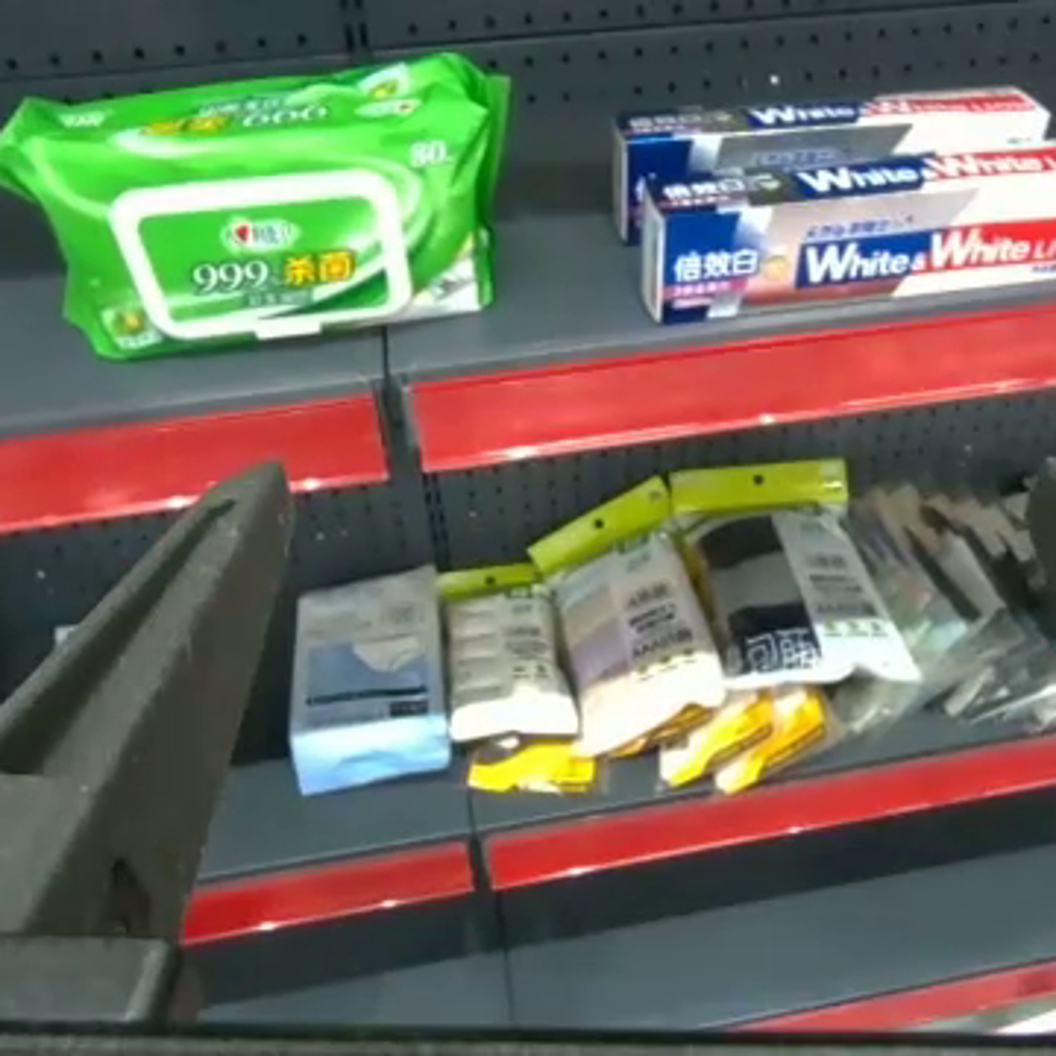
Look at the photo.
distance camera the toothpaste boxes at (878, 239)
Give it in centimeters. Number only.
42.9
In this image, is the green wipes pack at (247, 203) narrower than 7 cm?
No
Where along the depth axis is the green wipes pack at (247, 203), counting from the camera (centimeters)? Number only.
38.5
